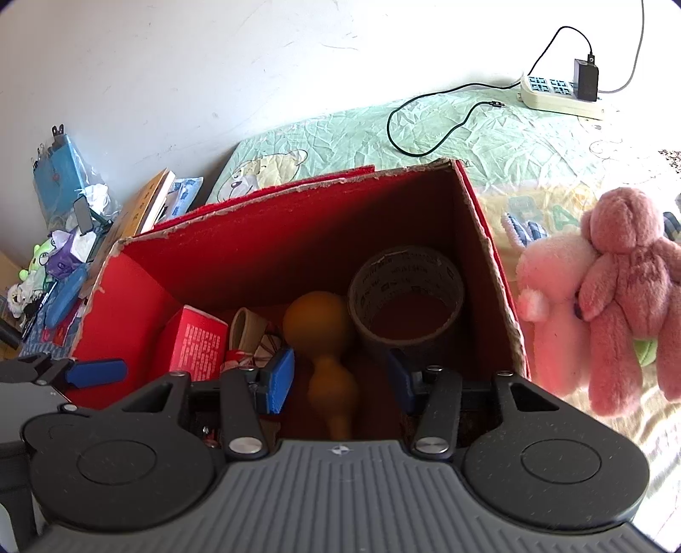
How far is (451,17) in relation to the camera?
0.378 meters

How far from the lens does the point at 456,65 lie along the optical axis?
0.454 meters

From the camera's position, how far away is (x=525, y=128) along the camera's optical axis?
0.379 meters

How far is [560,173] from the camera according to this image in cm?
31.1

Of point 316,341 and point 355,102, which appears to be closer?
point 316,341

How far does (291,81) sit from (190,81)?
0.205m

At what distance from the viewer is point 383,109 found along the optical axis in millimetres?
508

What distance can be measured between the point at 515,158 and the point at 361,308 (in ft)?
0.974

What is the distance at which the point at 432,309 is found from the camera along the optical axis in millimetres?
255

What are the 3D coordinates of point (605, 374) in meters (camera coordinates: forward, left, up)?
(0.133, -0.156, -0.059)

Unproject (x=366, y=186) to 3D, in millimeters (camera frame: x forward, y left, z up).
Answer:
(193, -15, 56)

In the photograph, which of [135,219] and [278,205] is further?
[135,219]

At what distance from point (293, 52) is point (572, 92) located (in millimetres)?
491

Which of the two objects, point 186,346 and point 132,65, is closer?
point 186,346

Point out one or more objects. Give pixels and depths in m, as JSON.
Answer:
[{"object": "orange gourd", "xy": [317, 323], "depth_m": 0.224}, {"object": "open red cardboard box", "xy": [486, 240], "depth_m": 0.132}, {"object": "power strip", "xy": [558, 96], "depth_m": 0.364}, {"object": "small red carton", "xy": [198, 340], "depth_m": 0.229}]

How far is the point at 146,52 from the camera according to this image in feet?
1.327

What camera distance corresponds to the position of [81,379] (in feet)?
0.492

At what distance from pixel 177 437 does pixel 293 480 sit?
0.027 m
